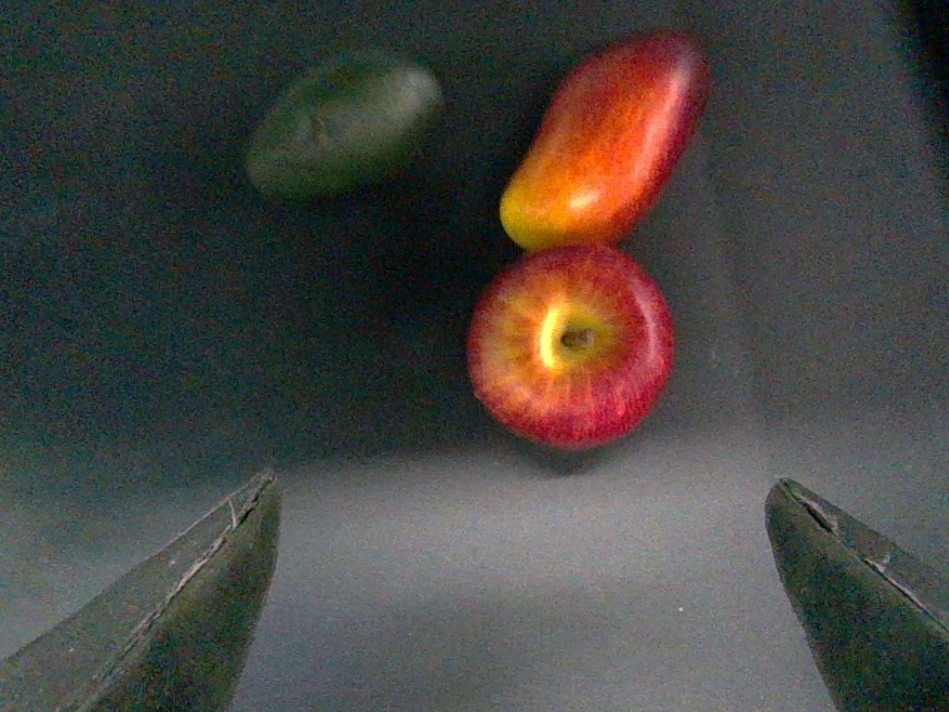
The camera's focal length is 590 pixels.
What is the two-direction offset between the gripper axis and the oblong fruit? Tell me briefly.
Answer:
I'd say 4.6 cm right and 2.8 cm up.
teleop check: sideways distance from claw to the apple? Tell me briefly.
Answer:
It's 2.6 cm right.
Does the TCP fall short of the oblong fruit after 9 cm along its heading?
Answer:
Yes.
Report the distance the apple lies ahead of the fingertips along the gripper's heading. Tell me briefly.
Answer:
10.7 cm in the pointing direction.
